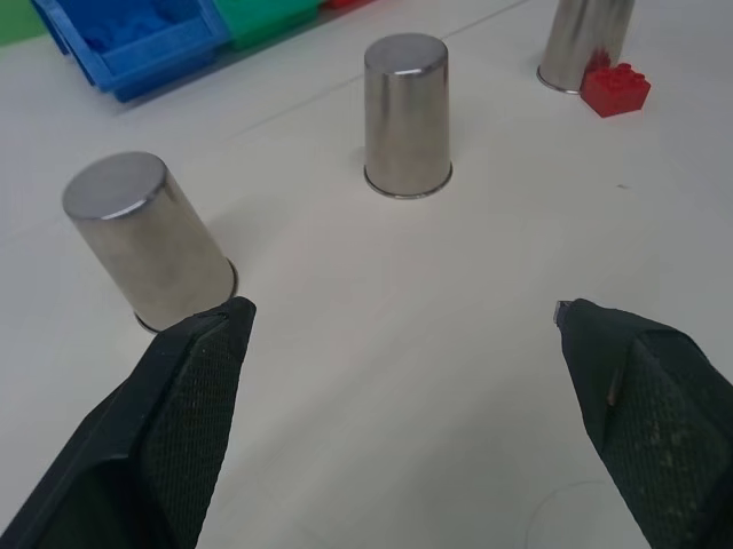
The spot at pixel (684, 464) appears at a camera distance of 6.2 cm.
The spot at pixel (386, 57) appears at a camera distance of 25.0 cm.
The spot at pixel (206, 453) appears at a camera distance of 7.4 cm.
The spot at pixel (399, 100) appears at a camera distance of 24.9 cm.
